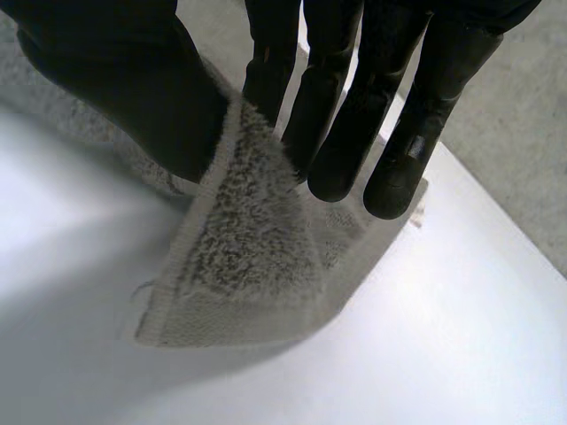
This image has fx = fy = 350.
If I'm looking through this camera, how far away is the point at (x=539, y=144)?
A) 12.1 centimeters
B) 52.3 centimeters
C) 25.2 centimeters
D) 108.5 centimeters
B
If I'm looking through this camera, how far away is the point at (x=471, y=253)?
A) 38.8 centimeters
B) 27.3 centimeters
A
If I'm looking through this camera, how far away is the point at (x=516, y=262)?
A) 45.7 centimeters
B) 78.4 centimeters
A
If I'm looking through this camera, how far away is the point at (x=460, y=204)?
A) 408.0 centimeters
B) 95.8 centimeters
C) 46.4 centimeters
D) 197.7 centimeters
C
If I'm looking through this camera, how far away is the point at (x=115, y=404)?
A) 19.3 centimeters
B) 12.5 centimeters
B
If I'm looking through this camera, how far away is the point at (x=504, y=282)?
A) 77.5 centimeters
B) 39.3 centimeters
B
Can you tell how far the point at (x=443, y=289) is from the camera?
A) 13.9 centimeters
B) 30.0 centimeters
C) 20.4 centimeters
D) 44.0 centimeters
B
